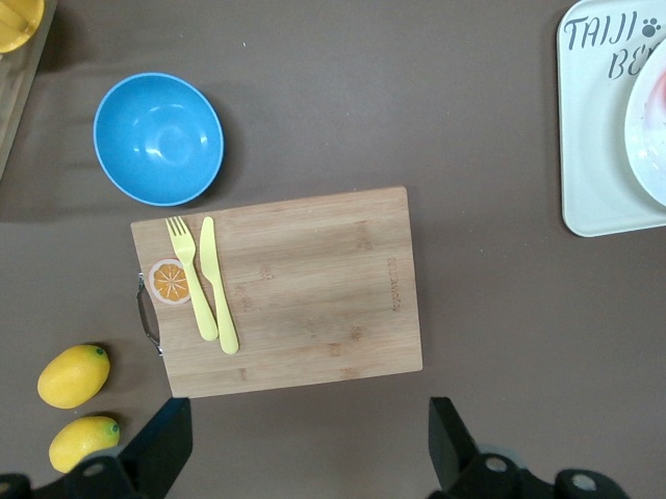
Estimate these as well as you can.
How much distance separates the camera from the spot at pixel (454, 398)? I need it in cm. Just the number.
54.0
Give me the depth of the spot at pixel (199, 282). I need it in cm. Just the number.
48.6
Estimate the camera's range to the spot at pixel (254, 257). I need it in cm. Just the number.
48.6
